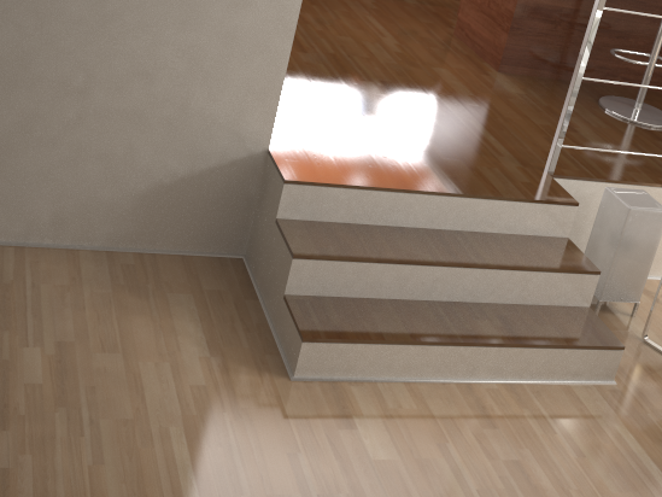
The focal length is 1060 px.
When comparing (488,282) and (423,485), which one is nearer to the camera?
(423,485)

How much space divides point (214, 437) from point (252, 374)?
1.13ft

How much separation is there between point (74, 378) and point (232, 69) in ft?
3.84

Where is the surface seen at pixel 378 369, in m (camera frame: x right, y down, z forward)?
(0.15, 0.38, 3.60)

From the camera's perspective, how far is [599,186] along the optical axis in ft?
14.6

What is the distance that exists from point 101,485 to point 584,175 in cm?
241

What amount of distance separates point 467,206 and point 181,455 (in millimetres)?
1476

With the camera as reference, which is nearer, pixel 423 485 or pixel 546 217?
pixel 423 485

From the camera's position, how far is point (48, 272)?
3.73m

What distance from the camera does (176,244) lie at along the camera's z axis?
4021mm

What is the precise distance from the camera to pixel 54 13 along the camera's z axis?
345cm

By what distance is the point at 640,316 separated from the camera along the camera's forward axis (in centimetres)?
445

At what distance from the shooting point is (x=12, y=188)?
147 inches

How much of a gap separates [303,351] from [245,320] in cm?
35

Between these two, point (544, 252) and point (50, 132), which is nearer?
point (50, 132)

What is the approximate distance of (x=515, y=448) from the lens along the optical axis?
11.4 feet

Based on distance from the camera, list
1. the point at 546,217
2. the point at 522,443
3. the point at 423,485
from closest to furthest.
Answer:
1. the point at 423,485
2. the point at 522,443
3. the point at 546,217

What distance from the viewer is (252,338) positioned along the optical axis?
3668mm

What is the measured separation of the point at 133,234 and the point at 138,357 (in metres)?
0.66

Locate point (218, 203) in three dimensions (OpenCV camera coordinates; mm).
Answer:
(-417, -169, 3987)

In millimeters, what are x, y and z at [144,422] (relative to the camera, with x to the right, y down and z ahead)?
(-530, 480, 3174)

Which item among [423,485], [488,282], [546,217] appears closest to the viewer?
[423,485]

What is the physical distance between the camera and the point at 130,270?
3.86 m
